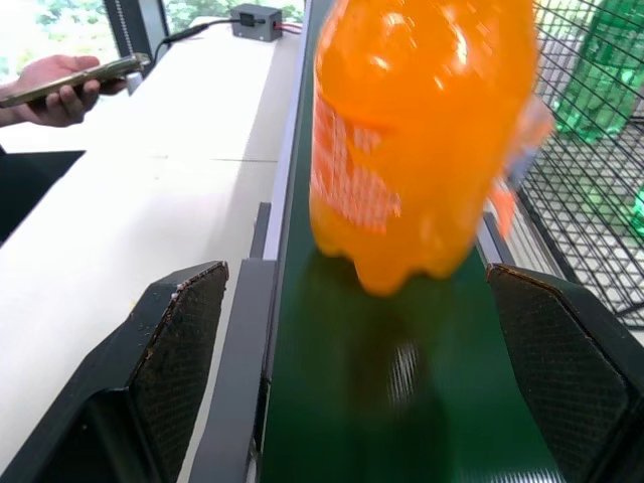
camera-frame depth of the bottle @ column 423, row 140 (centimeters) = 10
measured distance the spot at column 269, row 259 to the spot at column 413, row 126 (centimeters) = 8
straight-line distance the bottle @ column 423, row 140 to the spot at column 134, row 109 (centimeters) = 45
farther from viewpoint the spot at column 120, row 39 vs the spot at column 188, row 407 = spot at column 120, row 39
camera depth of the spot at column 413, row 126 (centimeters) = 10
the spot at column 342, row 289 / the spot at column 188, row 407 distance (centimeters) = 8
